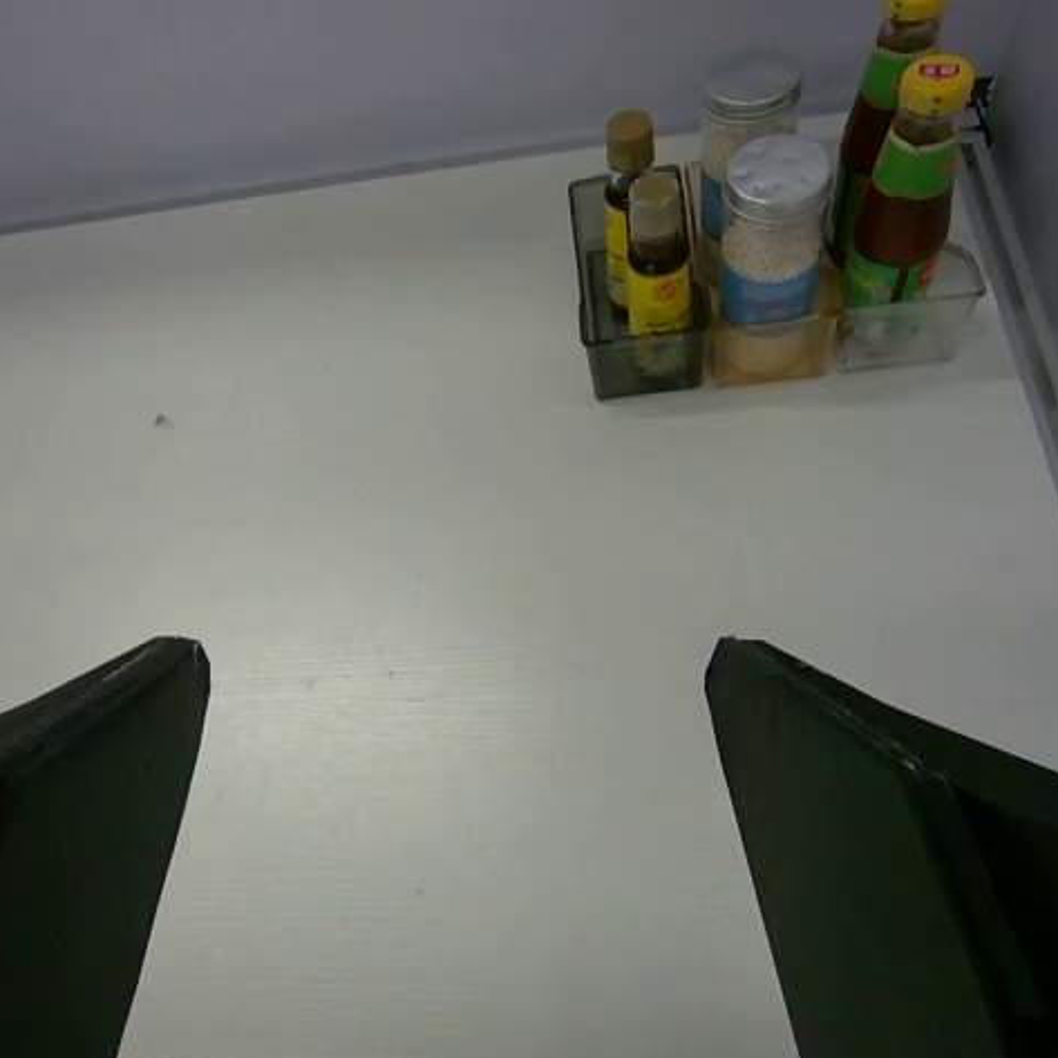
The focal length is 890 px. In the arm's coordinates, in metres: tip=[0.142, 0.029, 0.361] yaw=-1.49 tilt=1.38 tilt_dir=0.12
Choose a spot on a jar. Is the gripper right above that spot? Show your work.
Jar: at (777, 189)
Spot straight below the gripper: (611, 911)
Error right in the image: about 0.131 m
Error up in the image: about 0.346 m
Image right, in the arm's axes = (cos(yaw), sin(yaw)) = (cos(-1.49), sin(-1.49)) = (0.081, -0.997)
Image up, in the arm's axes = (-sin(yaw), cos(yaw)) = (0.997, 0.081)
Move = error right * image right + error up * image up = 0.131 * (0.081, -0.997) + 0.346 * (0.997, 0.081) = (0.356, -0.103) m
Target = tip + move = (0.142, 0.029) + (0.356, -0.103) = (0.498, -0.074) m
Length of the move = sqrt(0.356^2 + (-0.103)^2) = 0.371 m
Lined up (within 0.02 m)? 0.371 >= 0.02, so no
